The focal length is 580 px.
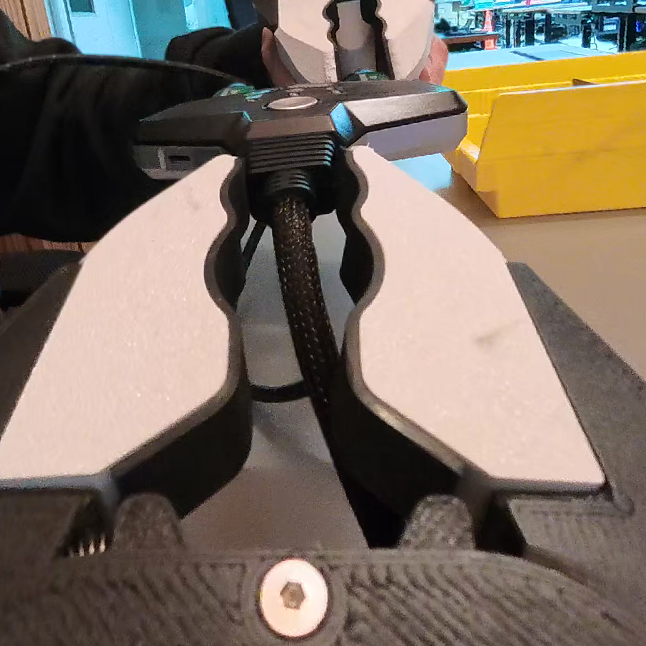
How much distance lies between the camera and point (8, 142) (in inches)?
15.38

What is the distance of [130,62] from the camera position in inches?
14.33

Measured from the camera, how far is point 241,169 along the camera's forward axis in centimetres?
11.7

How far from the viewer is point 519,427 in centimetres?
7.4

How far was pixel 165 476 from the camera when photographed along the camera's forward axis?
0.072 m

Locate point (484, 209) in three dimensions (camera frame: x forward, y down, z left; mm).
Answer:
(488, -101, -135)

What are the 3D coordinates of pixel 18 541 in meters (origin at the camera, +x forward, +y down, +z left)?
(0.062, 0.021, 0.031)

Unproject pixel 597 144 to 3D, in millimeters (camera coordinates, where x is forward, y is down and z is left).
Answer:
(423, -136, -204)

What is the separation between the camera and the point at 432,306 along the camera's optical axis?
8.8 cm

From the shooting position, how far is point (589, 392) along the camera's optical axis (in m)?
0.078

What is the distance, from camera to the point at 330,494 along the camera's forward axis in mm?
233

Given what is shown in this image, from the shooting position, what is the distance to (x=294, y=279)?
0.401 ft
